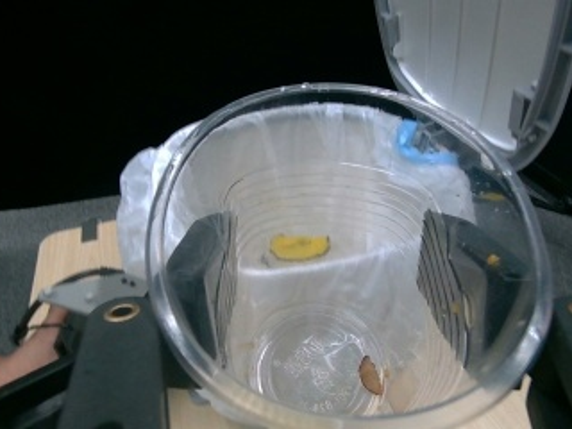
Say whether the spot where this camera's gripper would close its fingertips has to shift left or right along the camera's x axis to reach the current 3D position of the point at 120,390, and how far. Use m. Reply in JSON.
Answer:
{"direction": "left", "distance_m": 0.035}

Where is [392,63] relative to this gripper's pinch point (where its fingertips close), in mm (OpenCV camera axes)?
(80, -136, 218)

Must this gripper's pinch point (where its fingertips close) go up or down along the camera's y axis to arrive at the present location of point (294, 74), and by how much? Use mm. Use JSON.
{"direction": "up", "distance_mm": 453}

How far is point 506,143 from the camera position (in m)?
0.23

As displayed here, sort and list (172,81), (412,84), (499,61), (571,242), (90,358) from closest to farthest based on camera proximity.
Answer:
(90,358) < (499,61) < (412,84) < (172,81) < (571,242)

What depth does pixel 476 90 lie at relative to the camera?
0.806 ft

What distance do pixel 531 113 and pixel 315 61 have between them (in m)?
1.12

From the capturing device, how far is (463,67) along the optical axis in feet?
0.82

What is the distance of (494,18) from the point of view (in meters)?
0.21

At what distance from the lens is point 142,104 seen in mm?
1176

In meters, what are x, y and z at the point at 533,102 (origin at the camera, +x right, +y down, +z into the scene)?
(0.123, -0.056, 0.189)

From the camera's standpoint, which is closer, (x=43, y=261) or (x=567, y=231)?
(x=43, y=261)

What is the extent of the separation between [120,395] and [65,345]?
12.83 inches

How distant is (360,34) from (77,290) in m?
1.17

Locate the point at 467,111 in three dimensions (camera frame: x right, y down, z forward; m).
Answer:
(0.124, -0.070, 0.262)

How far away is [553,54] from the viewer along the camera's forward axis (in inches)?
6.74

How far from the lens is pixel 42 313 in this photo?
0.35 metres

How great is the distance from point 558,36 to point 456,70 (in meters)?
0.10

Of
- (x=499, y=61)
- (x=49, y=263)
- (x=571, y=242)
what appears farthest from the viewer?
(x=571, y=242)

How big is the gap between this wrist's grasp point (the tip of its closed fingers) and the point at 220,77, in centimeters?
116.5

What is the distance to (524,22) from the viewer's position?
19.0 cm

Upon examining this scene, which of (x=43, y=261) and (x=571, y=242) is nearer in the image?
(x=43, y=261)

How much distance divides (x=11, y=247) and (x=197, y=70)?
0.91 metres

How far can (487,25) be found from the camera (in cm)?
21.8

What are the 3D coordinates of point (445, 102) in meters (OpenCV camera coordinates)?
(0.118, -0.082, 0.283)

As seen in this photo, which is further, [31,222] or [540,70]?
[31,222]

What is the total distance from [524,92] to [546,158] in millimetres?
1685
